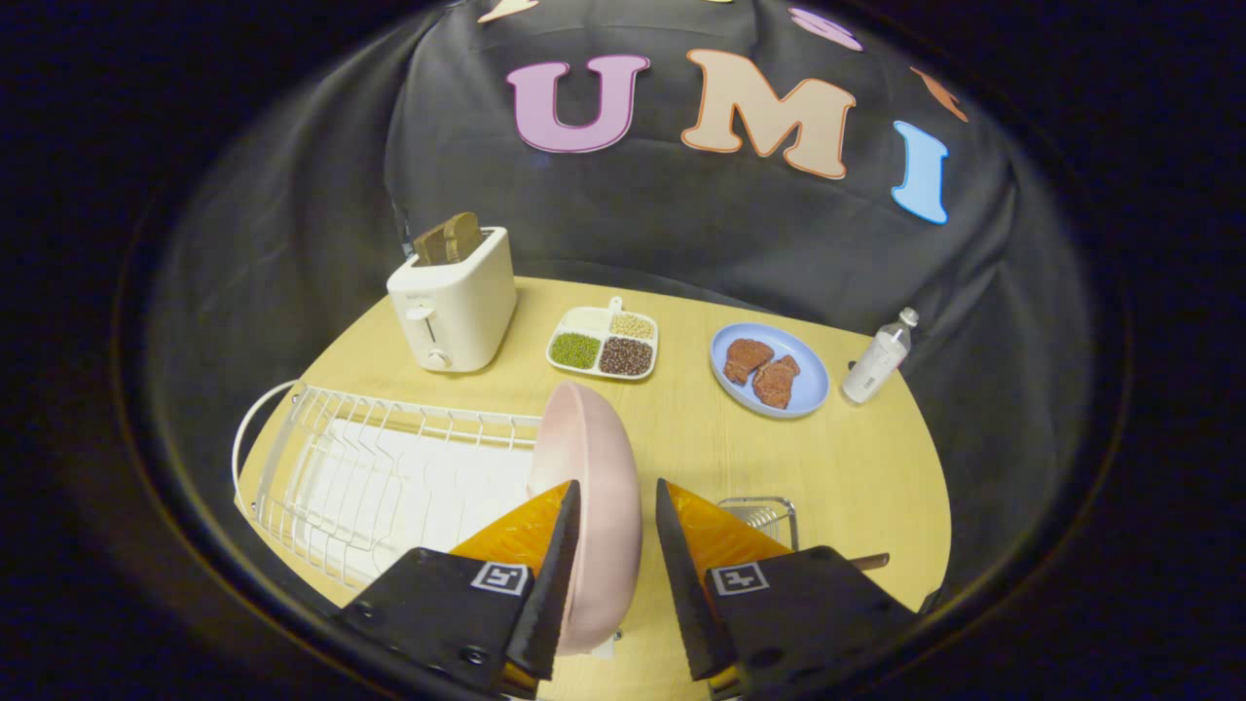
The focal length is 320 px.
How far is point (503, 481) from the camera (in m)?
0.296
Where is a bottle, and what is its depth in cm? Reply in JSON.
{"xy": [889, 349], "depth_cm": 34.8}
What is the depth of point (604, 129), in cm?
48.3
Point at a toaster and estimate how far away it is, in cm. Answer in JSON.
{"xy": [452, 298], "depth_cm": 33.5}
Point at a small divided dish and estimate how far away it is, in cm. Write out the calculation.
Location: (604, 342)
Edges: (554, 329), (657, 343)
Apparent size = √((657 − 554)² + (343 − 329)²) = 104 px
Actual size ≈ 16.2 cm
Distance from the camera = focal length × actual size / apparent size = 320 × 16.2 / 104 = 49.8 cm
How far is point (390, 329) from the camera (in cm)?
47.5
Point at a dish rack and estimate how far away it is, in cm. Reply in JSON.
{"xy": [391, 475], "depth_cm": 26.9}
